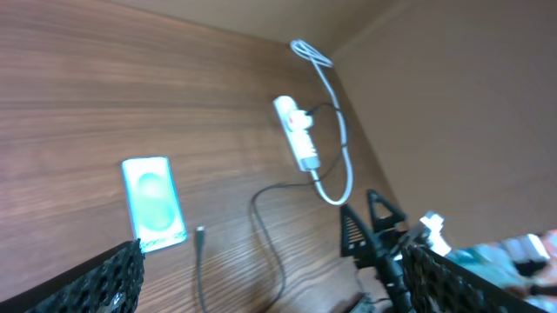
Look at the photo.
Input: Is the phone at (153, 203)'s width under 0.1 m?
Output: Yep
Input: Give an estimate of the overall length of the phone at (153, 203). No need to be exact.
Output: Approx. 14 cm
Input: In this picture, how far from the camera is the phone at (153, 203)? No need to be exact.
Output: Approx. 43 cm
